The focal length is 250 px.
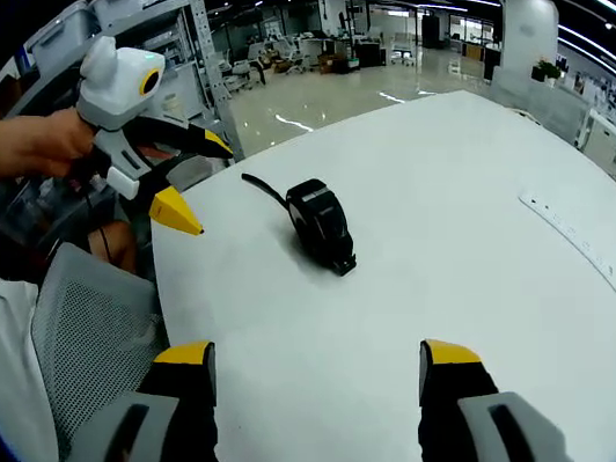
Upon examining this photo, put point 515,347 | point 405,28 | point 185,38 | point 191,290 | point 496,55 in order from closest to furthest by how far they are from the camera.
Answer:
point 515,347 → point 191,290 → point 185,38 → point 496,55 → point 405,28

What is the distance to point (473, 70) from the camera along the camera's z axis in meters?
3.801

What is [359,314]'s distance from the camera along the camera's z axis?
0.805 ft

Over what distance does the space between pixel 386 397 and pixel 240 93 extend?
4814 millimetres

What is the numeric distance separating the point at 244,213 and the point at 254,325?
18.9cm

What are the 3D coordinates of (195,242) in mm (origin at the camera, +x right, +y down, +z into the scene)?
(-178, 18, 357)

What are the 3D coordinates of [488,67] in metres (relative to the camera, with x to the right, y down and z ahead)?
(4.058, -3.762, 3.491)

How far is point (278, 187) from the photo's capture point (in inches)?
16.35

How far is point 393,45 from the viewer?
14.104 ft

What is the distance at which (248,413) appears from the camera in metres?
0.186

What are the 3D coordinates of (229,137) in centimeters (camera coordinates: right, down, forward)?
(-31.2, -36.8, 88.3)

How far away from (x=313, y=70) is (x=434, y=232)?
528.7 centimetres

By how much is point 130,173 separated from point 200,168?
1.258m

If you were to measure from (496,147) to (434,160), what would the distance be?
21.1cm

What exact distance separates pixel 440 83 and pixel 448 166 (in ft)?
14.267

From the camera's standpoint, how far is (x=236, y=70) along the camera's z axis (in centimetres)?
373.5

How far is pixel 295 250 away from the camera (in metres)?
0.317

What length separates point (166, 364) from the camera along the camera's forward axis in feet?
0.237

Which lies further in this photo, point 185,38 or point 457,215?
point 185,38

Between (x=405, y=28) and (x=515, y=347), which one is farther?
(x=405, y=28)

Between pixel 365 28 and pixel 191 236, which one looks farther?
pixel 365 28

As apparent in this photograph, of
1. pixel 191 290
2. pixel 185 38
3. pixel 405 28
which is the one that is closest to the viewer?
pixel 191 290

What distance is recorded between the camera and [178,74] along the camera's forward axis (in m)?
0.749
